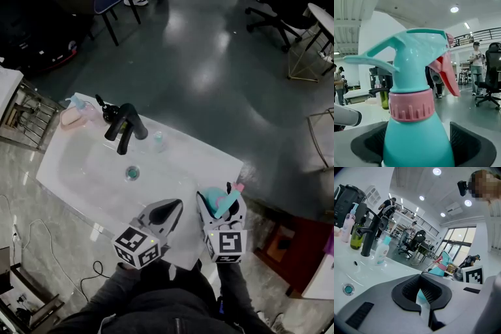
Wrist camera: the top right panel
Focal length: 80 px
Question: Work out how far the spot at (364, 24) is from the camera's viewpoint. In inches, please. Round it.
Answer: 59 inches

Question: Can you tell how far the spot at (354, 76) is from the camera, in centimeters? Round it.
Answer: 366 centimeters

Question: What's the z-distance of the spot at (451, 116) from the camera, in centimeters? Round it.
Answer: 105 centimeters

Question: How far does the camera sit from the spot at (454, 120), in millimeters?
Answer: 929 millimeters

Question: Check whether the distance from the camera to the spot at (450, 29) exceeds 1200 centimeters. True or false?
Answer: False

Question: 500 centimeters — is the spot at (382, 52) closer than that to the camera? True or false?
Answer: True

